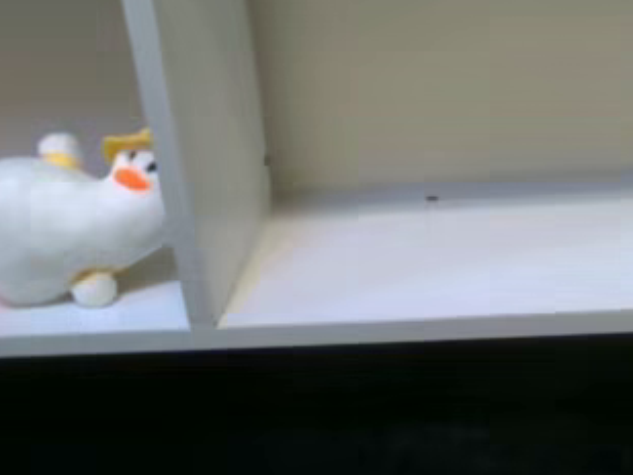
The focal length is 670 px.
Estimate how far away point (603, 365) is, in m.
0.418
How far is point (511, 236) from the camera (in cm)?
38.5
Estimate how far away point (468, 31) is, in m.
0.424
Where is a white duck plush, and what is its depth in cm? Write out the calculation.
Location: (60, 226)
Opposite edges: (17, 157), (22, 303)
Size in the image = √((22 - 17)² + (303 - 157)²) = 146 px
True size ≈ 7.4 cm
Depth = focal length · true size / size in the image = 670 · 7.4 / 146 = 34.0 cm
